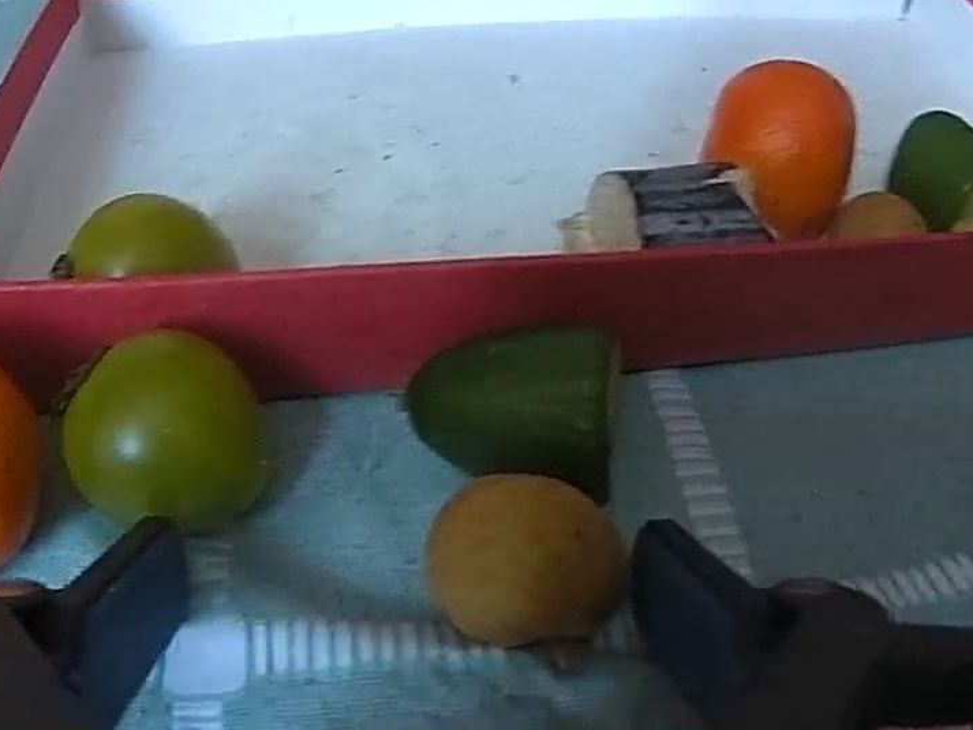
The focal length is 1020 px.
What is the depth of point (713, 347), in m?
0.192
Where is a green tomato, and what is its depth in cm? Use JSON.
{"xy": [164, 431], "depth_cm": 15.2}
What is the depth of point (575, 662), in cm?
14.2
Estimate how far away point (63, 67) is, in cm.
28.0
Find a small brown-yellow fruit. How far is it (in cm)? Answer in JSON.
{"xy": [527, 561], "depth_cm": 13.6}
